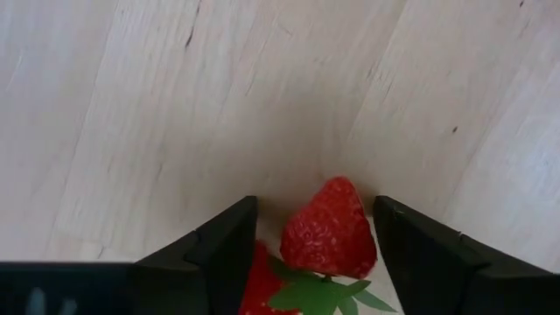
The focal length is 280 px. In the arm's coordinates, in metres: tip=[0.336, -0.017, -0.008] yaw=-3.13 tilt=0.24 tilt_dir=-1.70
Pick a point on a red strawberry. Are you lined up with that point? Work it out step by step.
Red strawberry: pixel (327, 248)
Spot straight below the gripper: (308, 210)
Error right in the picture: about 0.002 m
Error up in the picture: about -0.002 m
Picture right, in the arm's axes = (cos(yaw), sin(yaw)) = (cos(-3.13), sin(-3.13)) = (-1.000, -0.012)
Picture up, in the arm's axes = (-sin(yaw), cos(yaw)) = (0.012, -1.000)
Move = error right * picture right + error up * picture up = 0.002 * (-1.000, -0.012) + (-0.002) * (0.012, -1.000) = (-0.002, 0.002) m
Target = tip + move = (0.336, -0.017) + (-0.002, 0.002) = (0.334, -0.015) m
Length of the move = sqrt((-0.002)^2 + 0.002^2) = 0.003 m
Lined up (within 0.02 m)? 0.003 < 0.02, so yes
